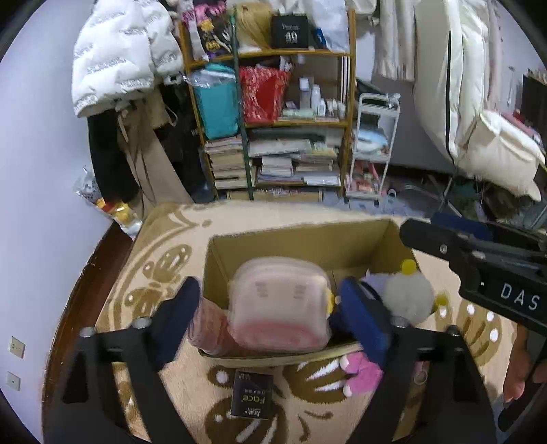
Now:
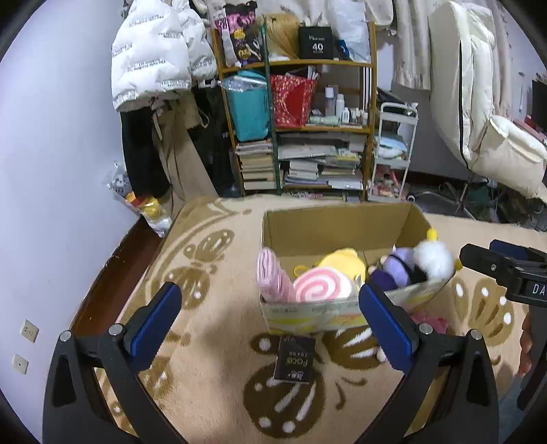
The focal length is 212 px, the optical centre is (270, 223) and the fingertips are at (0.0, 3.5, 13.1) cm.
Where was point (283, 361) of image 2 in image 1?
[238, 399]
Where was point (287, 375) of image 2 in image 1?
[244, 412]
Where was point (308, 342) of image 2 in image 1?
[265, 379]
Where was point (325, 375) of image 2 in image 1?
[287, 408]
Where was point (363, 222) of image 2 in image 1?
[329, 243]
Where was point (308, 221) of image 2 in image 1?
[260, 245]
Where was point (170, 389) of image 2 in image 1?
[137, 415]
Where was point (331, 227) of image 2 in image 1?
[291, 249]
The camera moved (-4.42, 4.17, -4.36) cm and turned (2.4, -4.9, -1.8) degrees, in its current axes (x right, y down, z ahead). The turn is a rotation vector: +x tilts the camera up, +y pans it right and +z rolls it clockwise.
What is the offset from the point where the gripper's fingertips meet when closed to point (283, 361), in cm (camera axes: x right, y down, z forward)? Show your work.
Same point in image 1: (238, 399)
Lens distortion: too large to triangulate
Depth by eye: about 21.9 cm
Right of the camera: about 1.6 cm
Down from the camera: about 17.1 cm
From the fingertips = (right, down, depth) - fingertips = (1.6, 17.1, 21.9) - (0.0, 3.5, 13.1) = (1.6, 13.6, 8.8) cm
Between the fingers? no
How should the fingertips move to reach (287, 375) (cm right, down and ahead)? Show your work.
Same point in image 1: (244, 412)
Lens distortion: too large to triangulate
Depth by eye: about 20.6 cm
Right of the camera: about 2.1 cm
Down from the camera: about 18.5 cm
From the fingertips = (right, down, depth) - fingertips = (2.1, 18.5, 20.6) - (0.0, 3.5, 13.1) = (2.1, 15.0, 7.5) cm
Between the fingers? no
